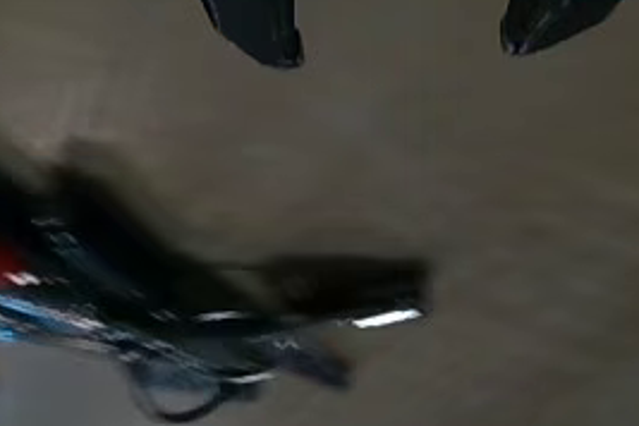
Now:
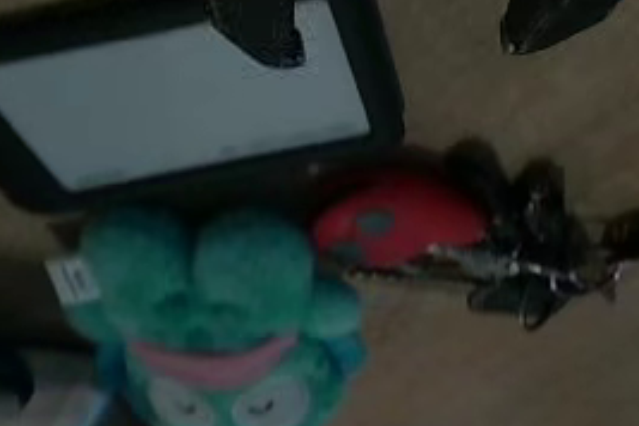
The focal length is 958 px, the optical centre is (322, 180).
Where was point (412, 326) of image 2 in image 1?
[105, 403]
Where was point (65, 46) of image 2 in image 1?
out of view
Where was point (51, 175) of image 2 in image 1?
out of view
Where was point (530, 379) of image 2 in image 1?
out of view
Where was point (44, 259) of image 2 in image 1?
out of view
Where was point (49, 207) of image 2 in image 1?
out of view
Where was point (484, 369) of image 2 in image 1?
out of view
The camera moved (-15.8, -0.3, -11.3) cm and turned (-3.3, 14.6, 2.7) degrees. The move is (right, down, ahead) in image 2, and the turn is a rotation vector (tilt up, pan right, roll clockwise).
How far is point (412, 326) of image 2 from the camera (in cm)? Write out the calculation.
Match in image 1: (105, 403)
Lens distortion: small
With the camera's turn undone = (105, 403) rotated by (3.3, -14.6, -2.7) degrees = (-158, 381)
Parallax in x = -158 − 412 = -570 px
Pixels from centre = -158 − 322 = -480 px
Depth = (focal length × move right − pixels from centre × move ahead) ÷ parallax = (958 × (-15.8) − (-480) × (-11.3)) ÷ (-570) = (-15136.4 − 5424) ÷ (-570) = -20560.4 ÷ (-570) = 36.1 cm
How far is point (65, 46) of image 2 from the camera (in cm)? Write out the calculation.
Match in image 1: out of view, so can't triangulate
Depth ≈ 21.3 cm
